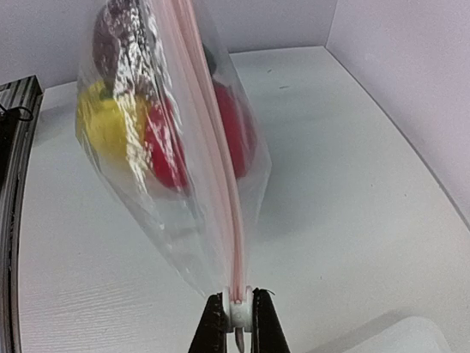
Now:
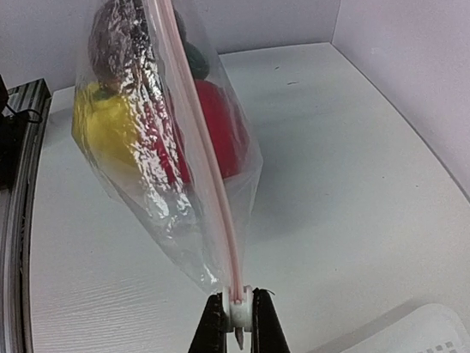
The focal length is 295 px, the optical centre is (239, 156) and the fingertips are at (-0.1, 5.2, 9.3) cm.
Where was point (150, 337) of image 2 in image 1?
[136, 340]
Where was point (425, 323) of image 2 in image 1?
[408, 334]
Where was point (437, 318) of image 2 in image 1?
[421, 329]
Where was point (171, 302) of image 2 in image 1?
[158, 306]
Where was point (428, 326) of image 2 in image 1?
[410, 338]
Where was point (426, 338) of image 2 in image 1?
[409, 349]
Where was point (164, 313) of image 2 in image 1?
[150, 317]
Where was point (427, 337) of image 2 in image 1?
[410, 347]
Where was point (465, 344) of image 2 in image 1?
out of view
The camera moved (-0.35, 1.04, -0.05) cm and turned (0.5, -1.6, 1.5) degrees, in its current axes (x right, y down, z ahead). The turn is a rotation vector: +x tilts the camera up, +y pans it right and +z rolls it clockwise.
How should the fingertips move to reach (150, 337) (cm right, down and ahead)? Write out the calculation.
Match in image 1: (136, 340)
Lens distortion: too large to triangulate
Depth by eye ≈ 28.7 cm
Right of the camera ≈ -10.3 cm
Down from the camera ≈ 20.9 cm
From the fingertips = (right, down, depth) - fingertips = (-10.3, 20.9, 28.7) - (-0.1, 5.2, 9.3) = (-10.2, 15.7, 19.4) cm
If I closed now, would that point be between the fingertips? no
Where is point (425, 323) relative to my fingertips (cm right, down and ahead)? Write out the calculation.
Match in image 1: (408, 334)
Lens distortion: too large to triangulate
Depth by eye ≈ 21.1 cm
Right of the camera ≈ 17.8 cm
Down from the camera ≈ 15.8 cm
From the fingertips = (right, down, depth) - fingertips = (17.8, 15.8, 21.1) - (-0.1, 5.2, 9.3) = (17.9, 10.6, 11.8) cm
If I closed now, would that point be between the fingertips? no
